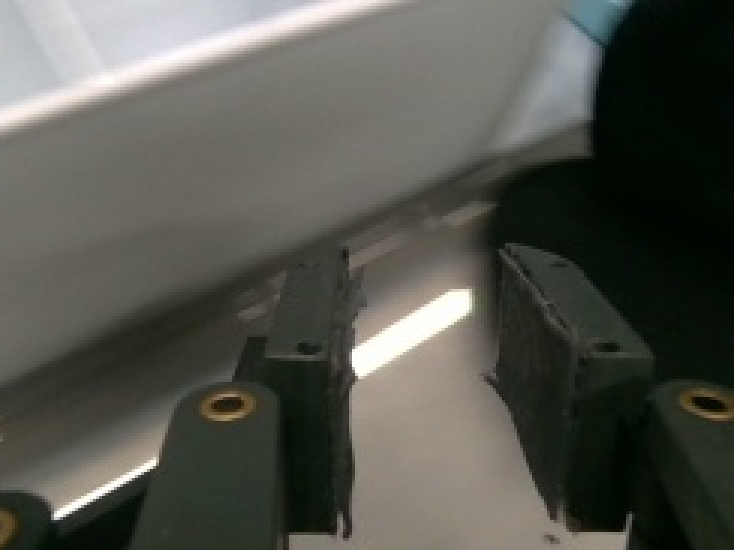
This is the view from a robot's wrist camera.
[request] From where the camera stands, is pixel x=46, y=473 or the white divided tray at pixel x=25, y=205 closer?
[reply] The white divided tray at pixel x=25, y=205.
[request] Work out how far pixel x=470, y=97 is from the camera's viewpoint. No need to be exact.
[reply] Approximately 15 cm.
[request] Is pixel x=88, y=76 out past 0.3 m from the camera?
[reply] Nope.
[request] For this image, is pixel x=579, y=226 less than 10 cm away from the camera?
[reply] Nope.
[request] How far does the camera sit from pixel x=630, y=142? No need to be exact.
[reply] Approximately 18 cm.
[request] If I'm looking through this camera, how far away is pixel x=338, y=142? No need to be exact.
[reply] Approximately 13 cm.
